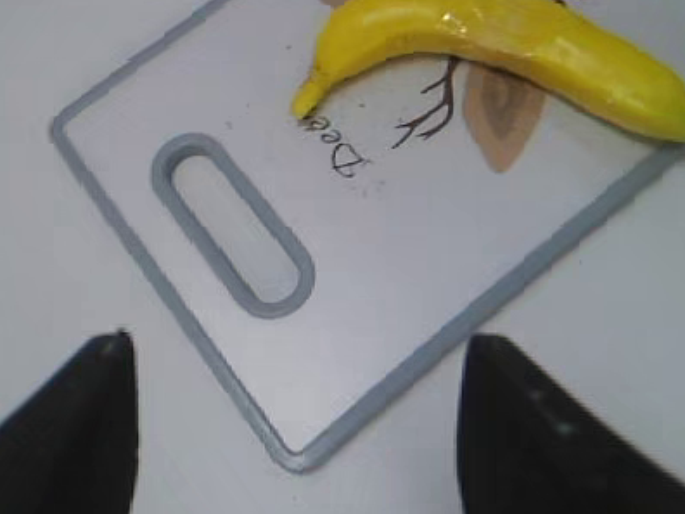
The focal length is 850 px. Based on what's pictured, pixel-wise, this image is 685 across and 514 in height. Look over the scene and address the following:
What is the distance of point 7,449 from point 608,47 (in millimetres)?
350

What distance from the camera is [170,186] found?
42.1 centimetres

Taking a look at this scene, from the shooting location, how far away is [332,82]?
41.5 cm

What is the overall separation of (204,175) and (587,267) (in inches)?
7.34

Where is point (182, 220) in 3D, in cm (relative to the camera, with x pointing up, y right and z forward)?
(1.8, -7.9, 41.3)

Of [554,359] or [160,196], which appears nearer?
[554,359]

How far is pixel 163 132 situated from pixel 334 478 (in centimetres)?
19.0

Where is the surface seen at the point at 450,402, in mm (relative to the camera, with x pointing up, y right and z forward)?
(-62, 46, 380)

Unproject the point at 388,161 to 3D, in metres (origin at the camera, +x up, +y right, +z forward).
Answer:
(0.046, 0.022, 0.410)

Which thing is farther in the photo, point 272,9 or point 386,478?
point 272,9

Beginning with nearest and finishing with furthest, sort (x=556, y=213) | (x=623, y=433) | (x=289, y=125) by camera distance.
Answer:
(x=623, y=433) < (x=556, y=213) < (x=289, y=125)

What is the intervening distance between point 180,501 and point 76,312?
10.3 centimetres

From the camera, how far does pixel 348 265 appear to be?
0.397m

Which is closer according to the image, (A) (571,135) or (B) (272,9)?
(A) (571,135)

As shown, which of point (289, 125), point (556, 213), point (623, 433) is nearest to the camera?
point (623, 433)

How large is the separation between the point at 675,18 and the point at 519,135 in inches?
3.83

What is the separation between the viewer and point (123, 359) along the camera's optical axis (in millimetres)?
108

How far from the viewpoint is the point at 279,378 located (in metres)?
0.385

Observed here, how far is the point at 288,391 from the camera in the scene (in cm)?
38.3

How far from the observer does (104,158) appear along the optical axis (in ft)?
1.412

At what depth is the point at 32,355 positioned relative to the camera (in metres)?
0.407

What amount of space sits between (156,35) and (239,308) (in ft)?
0.548

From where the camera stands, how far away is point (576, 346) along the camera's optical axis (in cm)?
38.0
